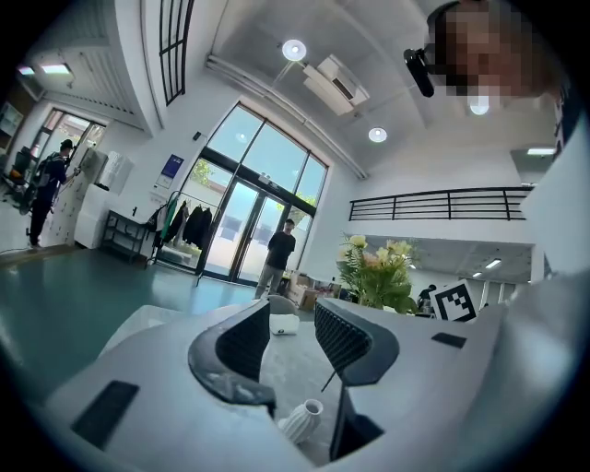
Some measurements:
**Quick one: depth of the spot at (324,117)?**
Approx. 3.96 m

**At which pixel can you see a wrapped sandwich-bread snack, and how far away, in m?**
There isn't a wrapped sandwich-bread snack in this view.

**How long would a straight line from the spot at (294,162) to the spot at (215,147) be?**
Approx. 2.28 m

